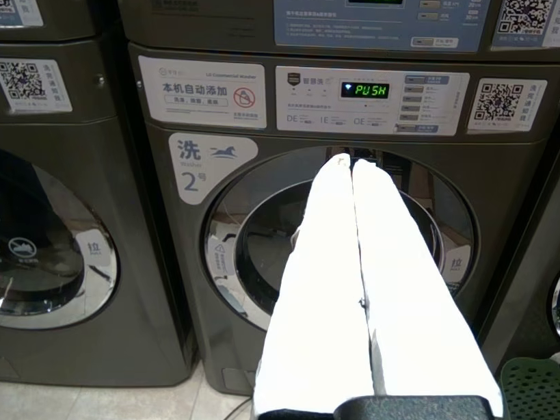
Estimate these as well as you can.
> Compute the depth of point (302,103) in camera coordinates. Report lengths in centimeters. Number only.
67.2
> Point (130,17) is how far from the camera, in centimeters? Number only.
63.2
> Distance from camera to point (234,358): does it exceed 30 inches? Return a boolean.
true
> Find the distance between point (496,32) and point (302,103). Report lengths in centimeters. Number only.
28.4
